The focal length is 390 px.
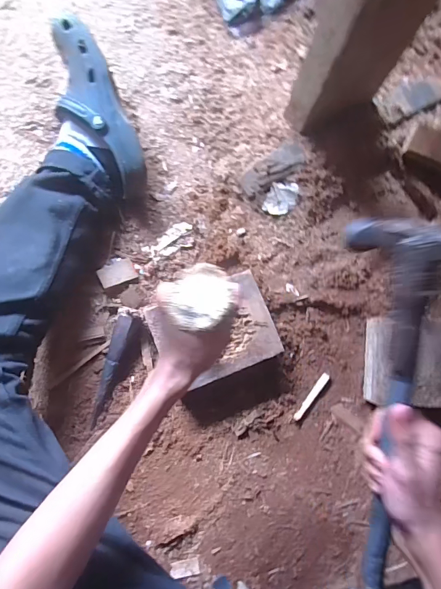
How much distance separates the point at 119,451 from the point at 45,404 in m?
0.300

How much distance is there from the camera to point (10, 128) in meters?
0.699

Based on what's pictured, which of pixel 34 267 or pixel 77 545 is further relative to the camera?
pixel 34 267

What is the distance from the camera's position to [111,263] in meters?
0.653

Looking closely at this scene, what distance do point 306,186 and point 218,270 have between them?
39.5 cm

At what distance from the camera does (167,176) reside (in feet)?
2.318

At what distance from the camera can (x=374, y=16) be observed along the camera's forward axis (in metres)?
0.483

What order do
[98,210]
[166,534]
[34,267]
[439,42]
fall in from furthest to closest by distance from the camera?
[439,42] > [98,210] > [166,534] > [34,267]

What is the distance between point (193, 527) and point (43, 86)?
30.97 inches

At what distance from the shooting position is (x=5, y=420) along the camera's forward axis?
400mm

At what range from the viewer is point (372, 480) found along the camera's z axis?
0.366 metres

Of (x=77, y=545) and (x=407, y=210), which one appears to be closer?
(x=77, y=545)

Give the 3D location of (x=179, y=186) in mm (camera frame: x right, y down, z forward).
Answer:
(-71, -183, 702)

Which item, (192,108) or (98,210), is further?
(192,108)

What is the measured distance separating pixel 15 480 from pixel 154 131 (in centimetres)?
58.9

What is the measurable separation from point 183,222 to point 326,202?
0.784ft

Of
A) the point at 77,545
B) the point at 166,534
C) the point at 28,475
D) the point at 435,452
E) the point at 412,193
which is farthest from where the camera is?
the point at 412,193

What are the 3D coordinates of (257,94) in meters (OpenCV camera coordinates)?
(0.062, -0.339, 0.721)

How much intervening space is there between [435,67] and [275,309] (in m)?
0.553

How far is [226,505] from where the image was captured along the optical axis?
1.912ft

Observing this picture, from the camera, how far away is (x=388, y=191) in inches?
28.20

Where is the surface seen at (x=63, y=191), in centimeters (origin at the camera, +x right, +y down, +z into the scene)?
(-23.0, -14.8, 58.7)

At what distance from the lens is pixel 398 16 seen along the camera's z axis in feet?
1.676
